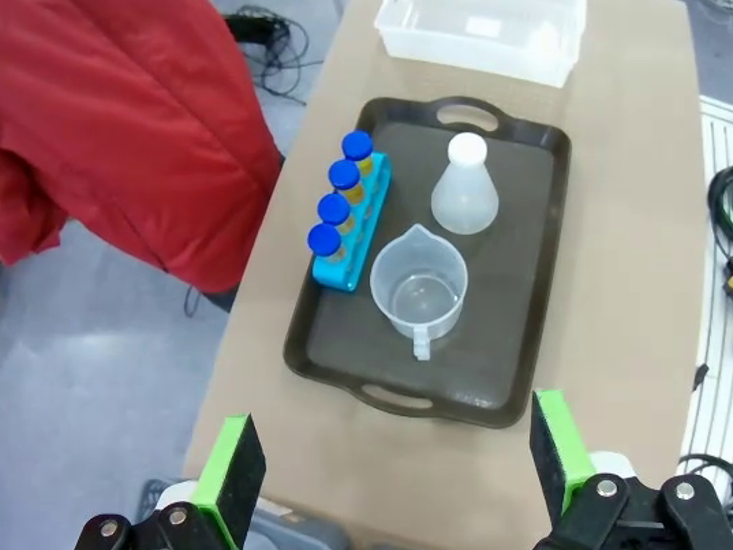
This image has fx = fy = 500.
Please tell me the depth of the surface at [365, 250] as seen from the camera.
~0.604 m

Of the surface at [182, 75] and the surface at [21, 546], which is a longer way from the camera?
The surface at [21, 546]

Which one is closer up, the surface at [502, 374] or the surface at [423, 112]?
The surface at [502, 374]

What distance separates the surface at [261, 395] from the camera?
~0.593 m

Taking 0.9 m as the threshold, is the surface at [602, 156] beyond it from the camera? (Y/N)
N

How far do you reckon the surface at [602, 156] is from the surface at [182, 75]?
~0.567 m

